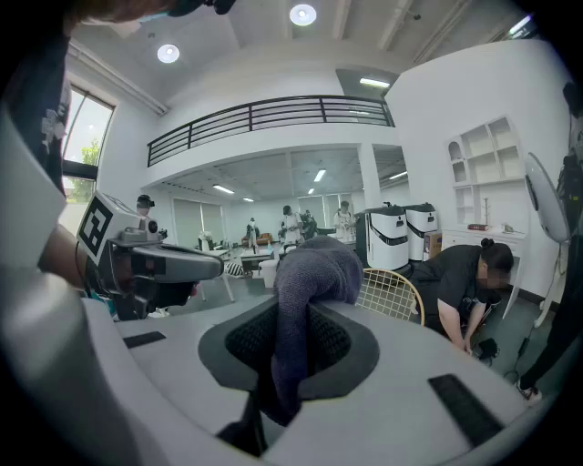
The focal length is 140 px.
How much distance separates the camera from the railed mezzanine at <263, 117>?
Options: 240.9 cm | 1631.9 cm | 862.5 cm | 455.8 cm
240.9 cm
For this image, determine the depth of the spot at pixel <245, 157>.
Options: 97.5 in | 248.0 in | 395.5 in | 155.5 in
97.5 in
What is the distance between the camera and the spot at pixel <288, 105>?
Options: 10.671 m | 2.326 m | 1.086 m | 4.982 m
2.326 m
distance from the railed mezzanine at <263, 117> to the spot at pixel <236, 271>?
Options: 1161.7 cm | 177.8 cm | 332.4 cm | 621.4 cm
332.4 cm
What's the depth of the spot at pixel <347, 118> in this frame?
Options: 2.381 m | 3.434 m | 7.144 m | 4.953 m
2.381 m
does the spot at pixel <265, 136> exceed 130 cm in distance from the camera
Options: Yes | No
Yes
